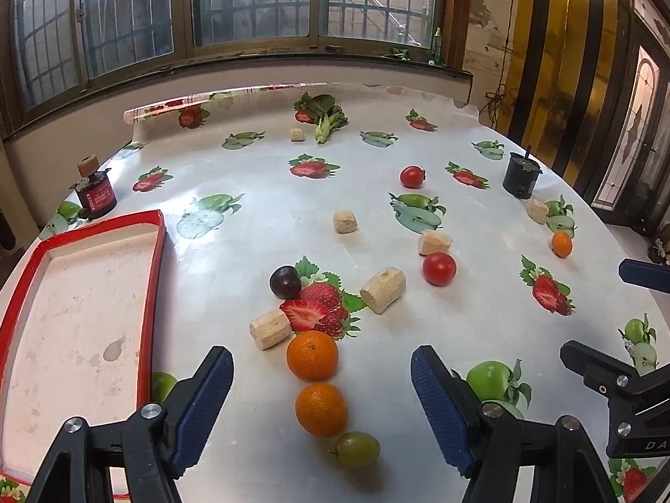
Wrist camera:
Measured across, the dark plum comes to 1.0 inches.
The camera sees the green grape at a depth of 6.0 inches.
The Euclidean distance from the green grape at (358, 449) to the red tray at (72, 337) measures 10.8 inches.
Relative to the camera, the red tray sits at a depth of 8.2 inches.
